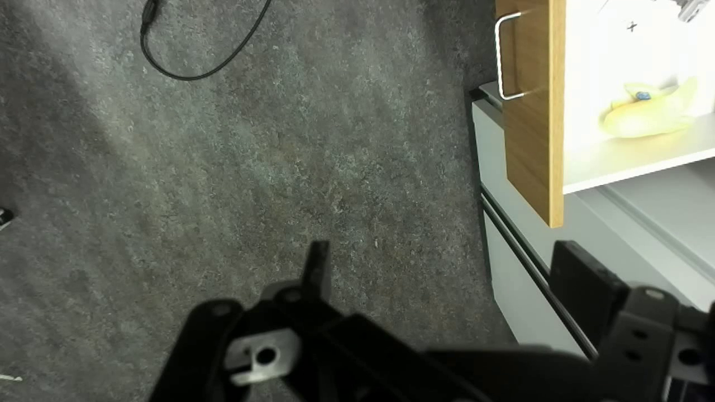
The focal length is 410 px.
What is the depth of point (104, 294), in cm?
172.9
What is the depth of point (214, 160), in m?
1.45
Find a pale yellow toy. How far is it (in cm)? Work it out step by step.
Location: (649, 115)
Edge pixels: (647, 85), (653, 134)
Size in pixels = √((653 − 647)² + (134 − 85)²) = 49 px
True size ≈ 7.0 cm
Depth = focal length × true size / size in pixels = 410 × 7.0 / 49 = 58.6 cm
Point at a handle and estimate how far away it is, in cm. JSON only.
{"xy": [505, 18], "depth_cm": 49.1}
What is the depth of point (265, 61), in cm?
128.7
